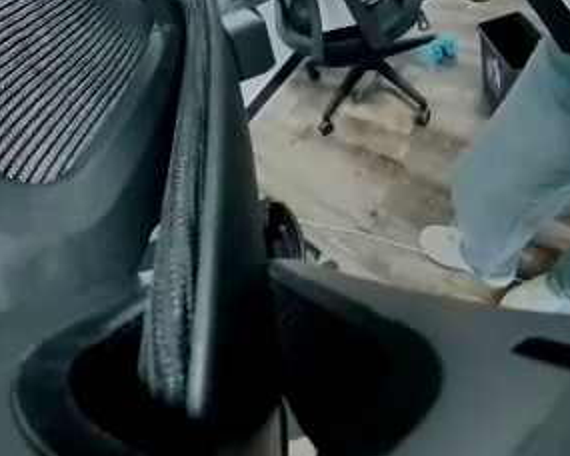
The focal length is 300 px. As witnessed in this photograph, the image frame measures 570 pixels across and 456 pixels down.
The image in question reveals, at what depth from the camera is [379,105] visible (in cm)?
118.4

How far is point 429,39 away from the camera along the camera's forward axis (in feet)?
3.595

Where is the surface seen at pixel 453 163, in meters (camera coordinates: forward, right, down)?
(0.995, 0.576, -0.186)

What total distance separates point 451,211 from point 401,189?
17.7 centimetres

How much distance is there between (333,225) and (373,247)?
15.7cm

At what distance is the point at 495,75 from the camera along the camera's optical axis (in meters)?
0.855

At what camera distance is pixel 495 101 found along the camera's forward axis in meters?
0.956

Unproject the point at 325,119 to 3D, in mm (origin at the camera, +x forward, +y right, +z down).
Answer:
(1184, 174, -429)

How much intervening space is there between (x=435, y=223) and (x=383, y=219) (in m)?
0.163

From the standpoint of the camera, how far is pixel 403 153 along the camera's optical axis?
3.542ft

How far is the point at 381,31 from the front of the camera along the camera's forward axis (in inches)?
29.64

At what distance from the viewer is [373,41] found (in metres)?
0.764

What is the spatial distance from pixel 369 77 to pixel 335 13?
59.1 cm

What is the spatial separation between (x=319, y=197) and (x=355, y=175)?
0.154 meters

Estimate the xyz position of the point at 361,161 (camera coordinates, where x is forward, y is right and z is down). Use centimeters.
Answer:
(113.1, 28.9, -23.8)

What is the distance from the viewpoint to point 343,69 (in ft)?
4.337

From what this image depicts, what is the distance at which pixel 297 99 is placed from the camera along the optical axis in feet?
4.477
